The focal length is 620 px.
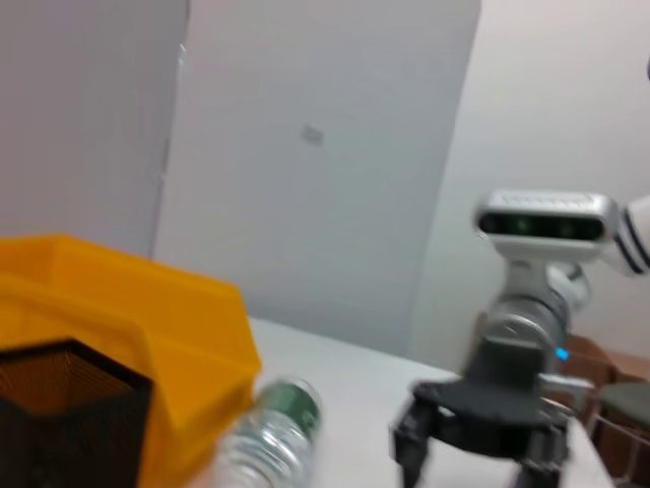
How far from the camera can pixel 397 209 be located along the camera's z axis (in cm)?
90.7

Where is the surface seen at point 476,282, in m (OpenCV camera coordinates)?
(0.649, 0.143, 2.535)

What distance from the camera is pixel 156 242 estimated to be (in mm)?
901

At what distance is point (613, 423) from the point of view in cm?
194.7

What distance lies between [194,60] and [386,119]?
28.2 centimetres

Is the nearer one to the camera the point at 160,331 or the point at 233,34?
the point at 160,331

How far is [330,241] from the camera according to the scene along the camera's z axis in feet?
2.986

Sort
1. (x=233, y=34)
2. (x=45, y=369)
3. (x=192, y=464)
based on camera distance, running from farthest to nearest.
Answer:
1. (x=233, y=34)
2. (x=192, y=464)
3. (x=45, y=369)

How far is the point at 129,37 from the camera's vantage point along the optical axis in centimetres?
72.7

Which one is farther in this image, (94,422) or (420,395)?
(420,395)

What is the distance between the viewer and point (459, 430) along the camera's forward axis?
1.165ft

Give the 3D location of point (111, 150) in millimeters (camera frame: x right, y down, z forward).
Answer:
(-245, -114, 739)

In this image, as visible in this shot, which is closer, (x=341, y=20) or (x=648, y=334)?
(x=341, y=20)

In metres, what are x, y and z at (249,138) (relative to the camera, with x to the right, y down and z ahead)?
(-0.098, -0.155, 0.886)

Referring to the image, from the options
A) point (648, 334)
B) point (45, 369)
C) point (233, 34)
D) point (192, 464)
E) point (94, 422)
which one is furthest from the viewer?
point (648, 334)

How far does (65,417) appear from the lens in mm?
278

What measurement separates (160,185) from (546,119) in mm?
1822

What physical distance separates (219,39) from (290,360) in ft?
1.505

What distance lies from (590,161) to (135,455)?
7.651ft

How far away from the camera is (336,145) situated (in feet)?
2.924

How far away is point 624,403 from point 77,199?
67.83 inches

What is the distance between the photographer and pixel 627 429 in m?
1.930

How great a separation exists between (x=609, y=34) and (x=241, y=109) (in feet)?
6.186
